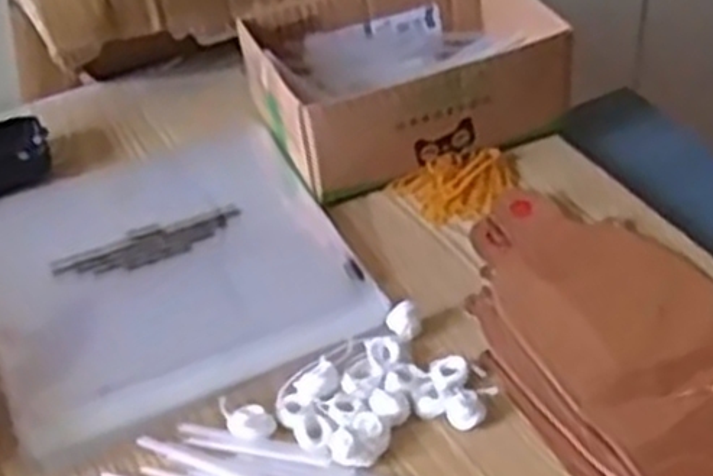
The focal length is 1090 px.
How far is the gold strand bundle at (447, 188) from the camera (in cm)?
67.3
